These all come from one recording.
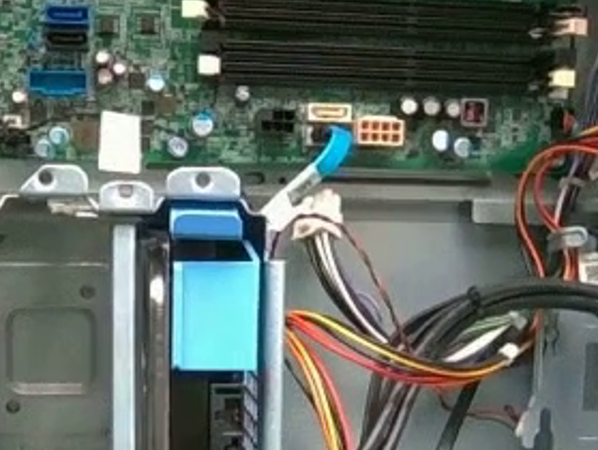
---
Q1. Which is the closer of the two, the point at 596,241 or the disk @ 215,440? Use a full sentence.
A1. For the point at 596,241 versus the disk @ 215,440, closer to the camera is the disk @ 215,440.

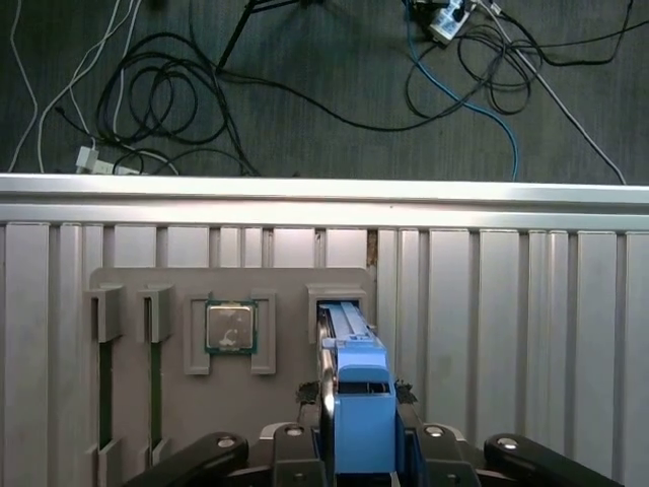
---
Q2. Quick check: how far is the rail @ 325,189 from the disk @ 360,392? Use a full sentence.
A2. The straight-line distance between the rail @ 325,189 and the disk @ 360,392 is 19.2 cm.

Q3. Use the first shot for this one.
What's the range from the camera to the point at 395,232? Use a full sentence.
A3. The depth of the point at 395,232 is 37.4 cm.

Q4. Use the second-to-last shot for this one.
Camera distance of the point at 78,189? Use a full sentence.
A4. The point at 78,189 sits 19.3 cm from the camera.

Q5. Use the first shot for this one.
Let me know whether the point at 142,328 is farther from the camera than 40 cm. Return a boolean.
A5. False

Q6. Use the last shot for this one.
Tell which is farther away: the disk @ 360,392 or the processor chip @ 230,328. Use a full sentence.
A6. Of the disk @ 360,392 and the processor chip @ 230,328, the one farther from the camera is the processor chip.

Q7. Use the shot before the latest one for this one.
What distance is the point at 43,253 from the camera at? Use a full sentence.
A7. From where the picture was taken, the point at 43,253 is about 34.2 cm away.

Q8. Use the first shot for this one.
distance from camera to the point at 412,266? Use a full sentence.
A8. The camera is separated from the point at 412,266 by 37.7 cm.

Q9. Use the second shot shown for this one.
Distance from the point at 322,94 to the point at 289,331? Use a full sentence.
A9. The distance separating the point at 289,331 and the point at 322,94 is roughly 97.0 cm.

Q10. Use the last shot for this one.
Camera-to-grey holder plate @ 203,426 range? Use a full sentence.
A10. Looking through the camera, the grey holder plate @ 203,426 is about 29.3 cm away.

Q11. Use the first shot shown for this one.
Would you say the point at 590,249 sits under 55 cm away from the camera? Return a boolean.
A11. True

